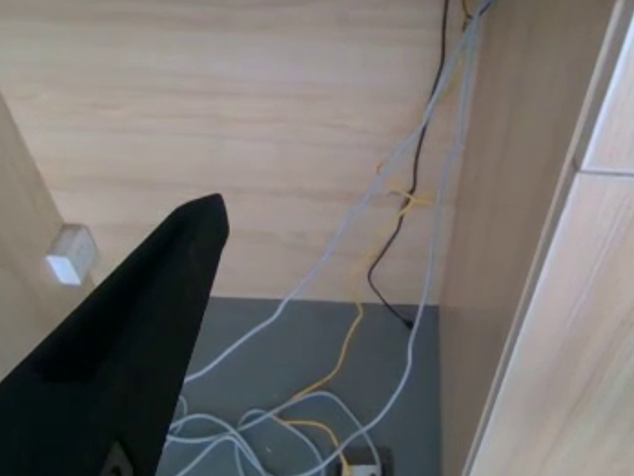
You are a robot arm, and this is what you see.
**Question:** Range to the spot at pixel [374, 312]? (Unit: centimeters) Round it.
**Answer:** That's 136 cm.

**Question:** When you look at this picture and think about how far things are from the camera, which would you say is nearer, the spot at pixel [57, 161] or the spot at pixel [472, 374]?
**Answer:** It's the spot at pixel [472, 374].

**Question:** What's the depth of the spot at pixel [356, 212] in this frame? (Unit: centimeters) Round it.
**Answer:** Somewhere near 118 cm.

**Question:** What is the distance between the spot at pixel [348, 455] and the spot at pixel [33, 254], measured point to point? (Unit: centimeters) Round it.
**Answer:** It's about 69 cm.

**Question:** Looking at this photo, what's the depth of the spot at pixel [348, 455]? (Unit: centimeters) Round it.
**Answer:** Roughly 116 cm.

